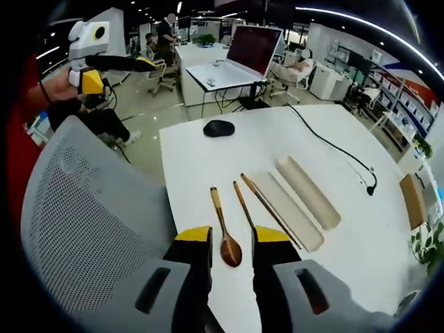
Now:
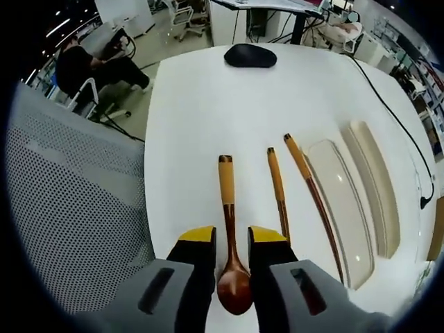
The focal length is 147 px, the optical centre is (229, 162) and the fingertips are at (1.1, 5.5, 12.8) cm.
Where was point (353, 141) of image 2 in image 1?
[283, 170]
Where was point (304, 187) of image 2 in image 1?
[255, 197]
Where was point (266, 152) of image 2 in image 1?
[232, 183]
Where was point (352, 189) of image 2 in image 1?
[286, 195]
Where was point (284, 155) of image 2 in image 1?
[241, 183]
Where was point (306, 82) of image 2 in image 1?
[254, 139]
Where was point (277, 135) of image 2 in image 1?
[237, 174]
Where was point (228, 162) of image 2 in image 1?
[215, 190]
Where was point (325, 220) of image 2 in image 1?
[272, 214]
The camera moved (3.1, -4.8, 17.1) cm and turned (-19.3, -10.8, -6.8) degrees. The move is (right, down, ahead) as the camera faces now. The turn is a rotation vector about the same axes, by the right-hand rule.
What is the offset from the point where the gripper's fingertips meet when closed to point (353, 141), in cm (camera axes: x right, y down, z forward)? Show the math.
Match in image 1: (283, 170)
Lens distortion: too large to triangulate
Depth by eye ≈ 16.3 cm
Right of the camera ≈ 18.9 cm
Down from the camera ≈ -3.1 cm
From the fingertips = (right, down, depth) - fingertips = (18.9, -3.1, 16.3) - (1.1, 5.5, 12.8) = (17.8, -8.6, 3.5) cm
Would closing now pinch that exact spot? no
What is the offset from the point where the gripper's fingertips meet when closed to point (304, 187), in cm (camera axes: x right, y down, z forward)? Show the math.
Match in image 1: (255, 197)
Lens distortion: small
With the camera's turn undone = (255, 197) rotated by (19.3, 10.8, 6.8) degrees = (282, 152)
Parallax in y = 152 - 187 = -35 px
Pixels from centre = 152 - 162 = -10 px
Depth = (focal length × move down - pixels from centre × move ahead) / parallax = (147 × (-4.8) - (-10) × 17.1) / (-35) = (-705.6 - (-171)) / (-35) = -534.6 / (-35) = 15.3 cm
Right of the camera ≈ 8.8 cm
Down from the camera ≈ 3.0 cm
From the fingertips = (right, down, depth) - fingertips = (8.8, 3.0, 15.3) - (1.1, 5.5, 12.8) = (7.7, -2.5, 2.5) cm
Would closing now pinch that exact spot? no
